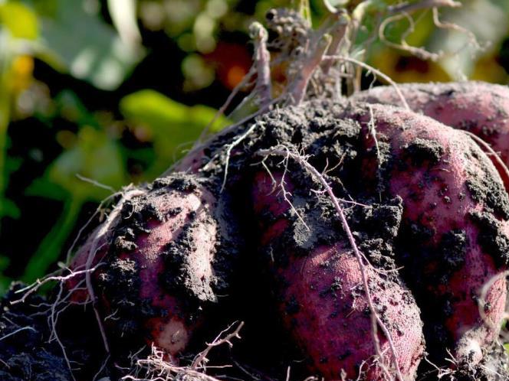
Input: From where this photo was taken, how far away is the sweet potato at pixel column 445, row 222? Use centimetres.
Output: It's 60.8 cm away.
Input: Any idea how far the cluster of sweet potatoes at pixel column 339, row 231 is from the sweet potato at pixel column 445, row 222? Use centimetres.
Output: They're about 6.3 cm apart.
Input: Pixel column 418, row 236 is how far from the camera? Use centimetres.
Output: Looks like 60.9 cm.
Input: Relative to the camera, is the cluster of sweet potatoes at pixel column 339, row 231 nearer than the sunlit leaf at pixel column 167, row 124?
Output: yep
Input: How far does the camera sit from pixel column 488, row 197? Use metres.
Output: Depth: 0.616 m.
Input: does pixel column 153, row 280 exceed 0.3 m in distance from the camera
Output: yep
